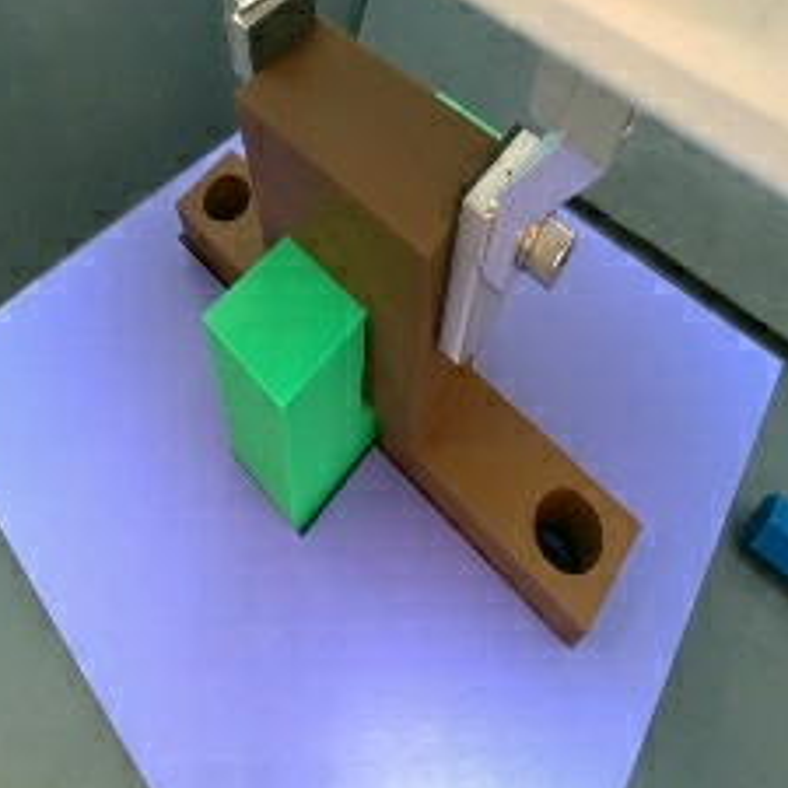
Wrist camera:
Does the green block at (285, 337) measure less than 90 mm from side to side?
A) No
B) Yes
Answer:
B)
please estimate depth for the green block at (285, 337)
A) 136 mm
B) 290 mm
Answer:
A)
